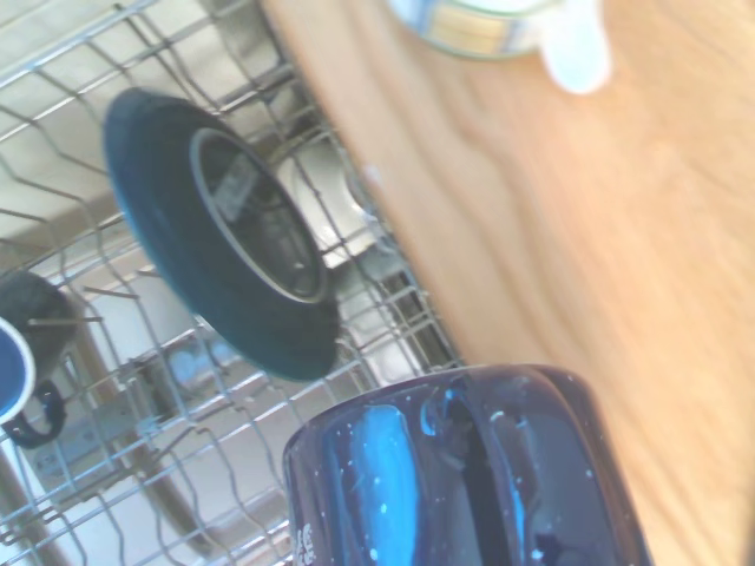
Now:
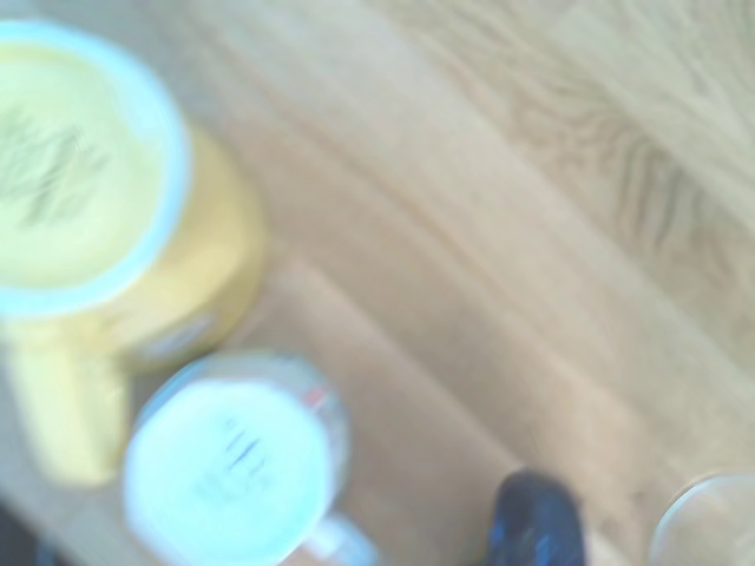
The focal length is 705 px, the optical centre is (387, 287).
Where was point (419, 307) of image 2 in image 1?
out of view
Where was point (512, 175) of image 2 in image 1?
out of view
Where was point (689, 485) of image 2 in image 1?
out of view
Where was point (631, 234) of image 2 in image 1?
out of view
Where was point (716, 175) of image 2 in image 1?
out of view
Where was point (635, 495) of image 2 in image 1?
out of view
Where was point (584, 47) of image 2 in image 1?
out of view
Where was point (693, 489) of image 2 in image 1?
out of view
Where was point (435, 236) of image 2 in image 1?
out of view
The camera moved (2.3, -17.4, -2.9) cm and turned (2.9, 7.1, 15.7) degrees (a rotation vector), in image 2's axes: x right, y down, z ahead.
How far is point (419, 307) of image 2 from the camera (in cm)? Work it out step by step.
Same point in image 1: out of view, so can't triangulate
Estimated depth: about 30.5 cm
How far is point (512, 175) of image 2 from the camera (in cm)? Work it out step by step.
Same point in image 1: out of view, so can't triangulate
Estimated depth: about 31.6 cm
